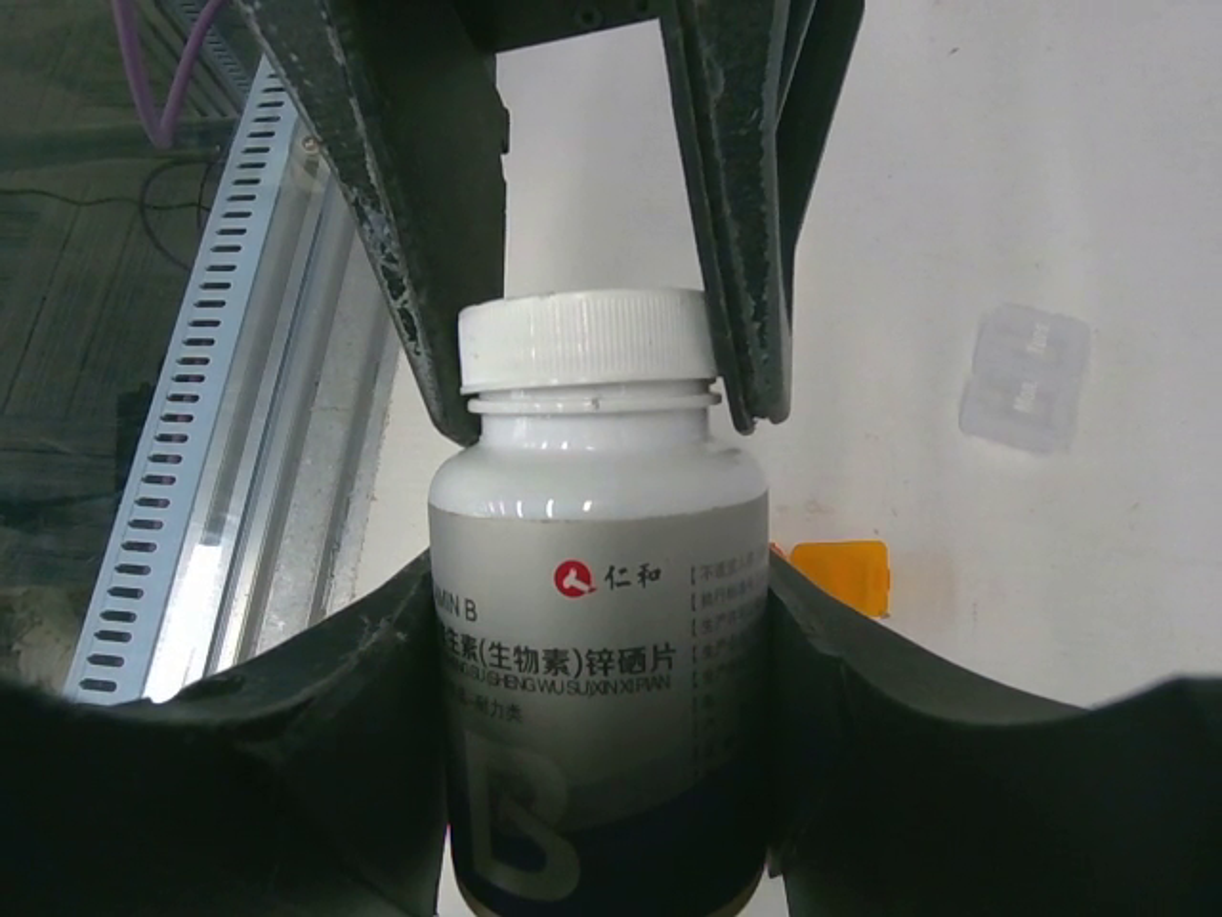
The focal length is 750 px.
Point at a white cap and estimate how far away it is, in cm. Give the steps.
Position in the image: (596, 335)
Endpoints: (461, 346), (707, 331)
Apparent size = sqrt((707 - 461)^2 + (346 - 331)^2) = 246 px
Real size ≈ 3.4 cm
Distance from the camera = focal length * real size / apparent size = 750 * 3.4 / 246 = 10.4 cm
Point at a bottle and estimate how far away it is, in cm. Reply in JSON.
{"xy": [600, 533], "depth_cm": 9.1}
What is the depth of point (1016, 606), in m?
0.304
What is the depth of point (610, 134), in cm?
39.9
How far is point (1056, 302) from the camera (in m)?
0.344
